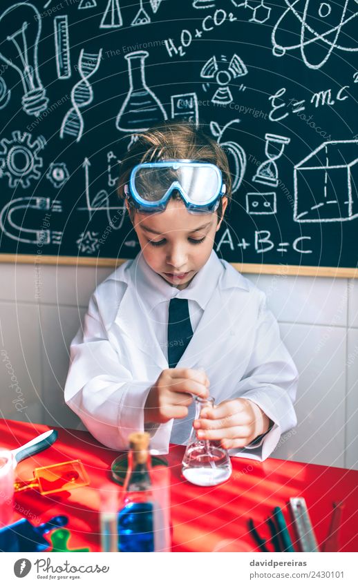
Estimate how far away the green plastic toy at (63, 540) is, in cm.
52.9
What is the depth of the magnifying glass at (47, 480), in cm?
63.3
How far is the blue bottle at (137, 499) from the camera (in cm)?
52.0
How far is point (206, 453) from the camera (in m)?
0.64
